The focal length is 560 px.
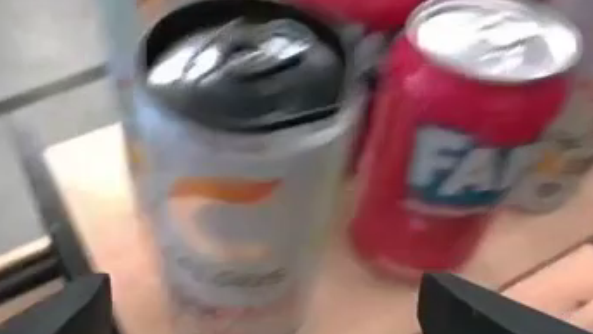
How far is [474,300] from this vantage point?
93 mm

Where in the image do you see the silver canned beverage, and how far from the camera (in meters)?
(242, 198), 0.144 meters

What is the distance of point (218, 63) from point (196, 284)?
7.6 centimetres

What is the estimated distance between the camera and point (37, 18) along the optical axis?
6.962ft

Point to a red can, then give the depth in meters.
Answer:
(459, 130), 0.203 meters

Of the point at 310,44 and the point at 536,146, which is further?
the point at 536,146

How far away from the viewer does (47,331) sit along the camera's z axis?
2.86 inches

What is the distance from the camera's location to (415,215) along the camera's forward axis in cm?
23.9

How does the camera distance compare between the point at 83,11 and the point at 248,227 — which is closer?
the point at 248,227

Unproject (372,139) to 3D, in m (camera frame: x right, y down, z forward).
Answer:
(0.031, -0.011, 0.245)

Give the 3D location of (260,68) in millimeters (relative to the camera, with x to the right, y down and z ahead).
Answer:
(-9, -24, 137)

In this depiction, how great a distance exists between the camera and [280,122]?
130mm

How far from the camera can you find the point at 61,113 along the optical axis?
5.821ft

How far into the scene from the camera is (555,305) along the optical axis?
0.457 metres

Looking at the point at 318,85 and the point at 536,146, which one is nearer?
the point at 318,85

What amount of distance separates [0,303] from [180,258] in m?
0.304

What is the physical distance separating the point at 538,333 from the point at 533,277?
0.427m

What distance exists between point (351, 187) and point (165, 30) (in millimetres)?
188

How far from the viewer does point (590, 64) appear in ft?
0.824
